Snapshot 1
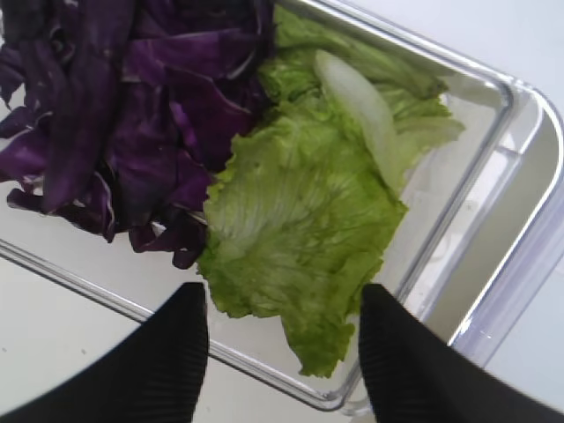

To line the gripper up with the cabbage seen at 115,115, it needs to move 6.8 centimetres left.
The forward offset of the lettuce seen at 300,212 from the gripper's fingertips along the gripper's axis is 6.5 centimetres.
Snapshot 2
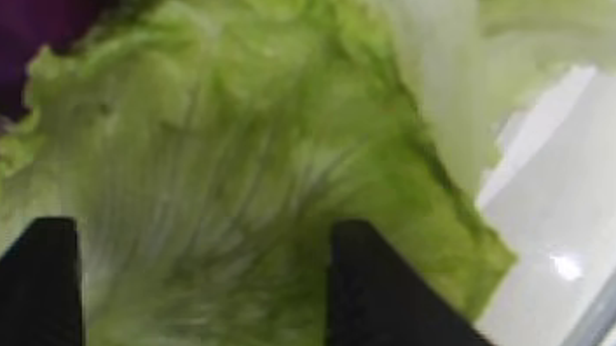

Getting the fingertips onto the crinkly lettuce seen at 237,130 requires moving 0.5 centimetres right, 1.9 centimetres up and 1.0 centimetres forward.
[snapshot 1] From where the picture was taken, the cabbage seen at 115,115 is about 17.7 centimetres away.
